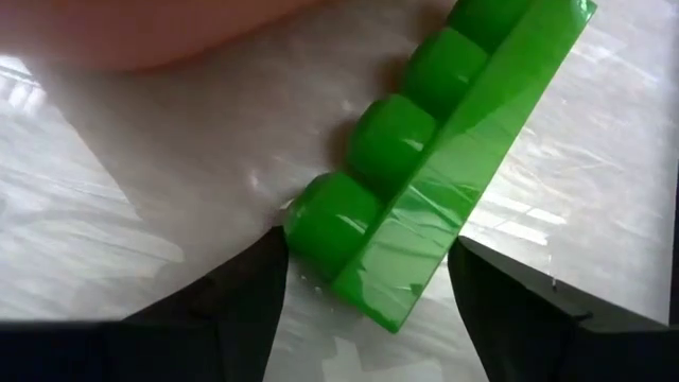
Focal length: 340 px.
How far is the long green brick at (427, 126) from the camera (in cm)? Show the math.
Actual span ~ 3.8 cm
Edge pixels: (383, 99), (497, 169)
Span in the image = sqrt((497 - 383)**2 + (169 - 99)**2) = 134 px
Depth = focal length * actual span / span in the image = 340 * 3.8 / 134 = 9.6 cm
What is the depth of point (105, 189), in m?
0.097
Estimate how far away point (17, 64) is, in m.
0.095
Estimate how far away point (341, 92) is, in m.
0.118
